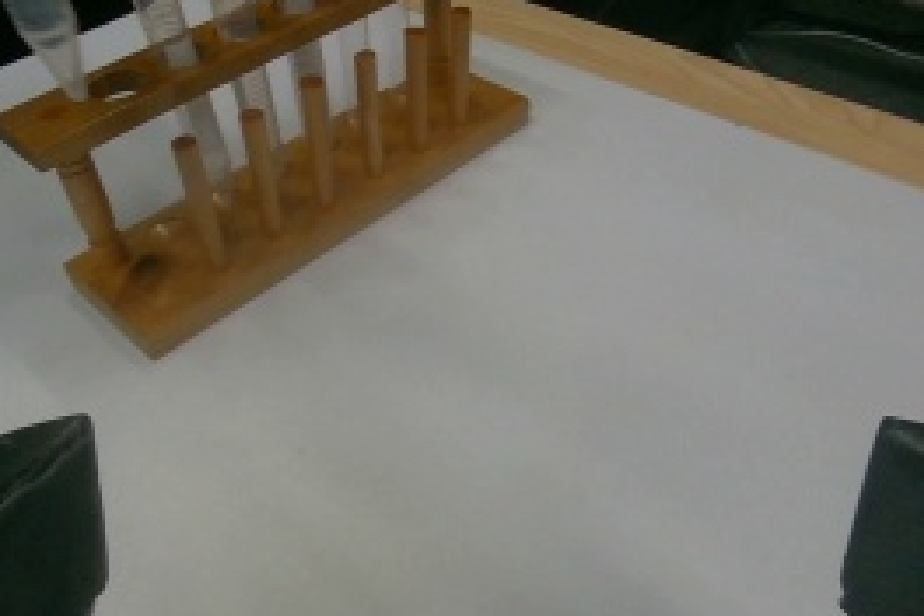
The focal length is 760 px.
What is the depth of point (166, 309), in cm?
30.8
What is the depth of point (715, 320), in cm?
30.5
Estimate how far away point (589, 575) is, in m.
0.236
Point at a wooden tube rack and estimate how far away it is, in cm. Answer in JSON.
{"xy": [169, 271], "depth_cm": 32.4}
